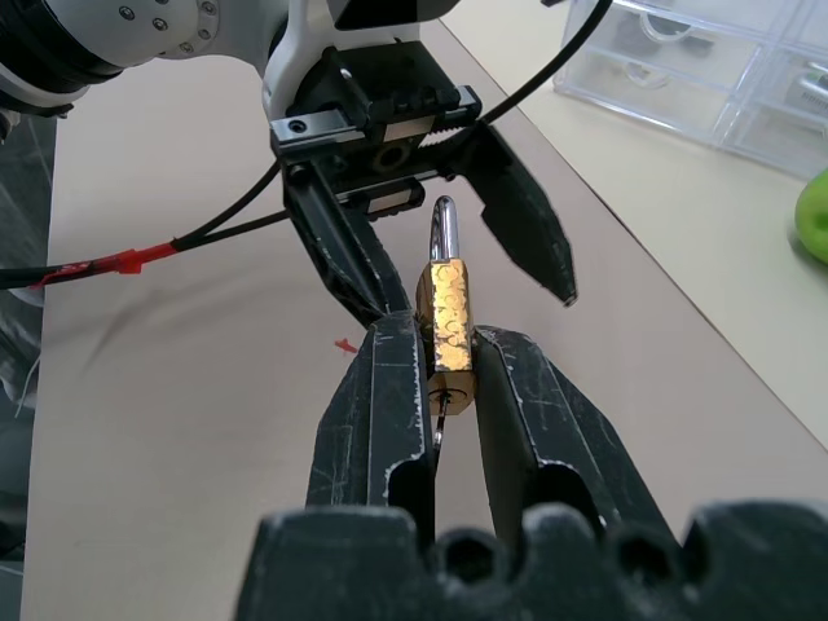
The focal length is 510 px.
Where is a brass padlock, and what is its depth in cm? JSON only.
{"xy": [446, 324], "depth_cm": 9.6}
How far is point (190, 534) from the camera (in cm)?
21.4
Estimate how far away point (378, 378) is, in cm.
7.3
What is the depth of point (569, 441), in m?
0.064
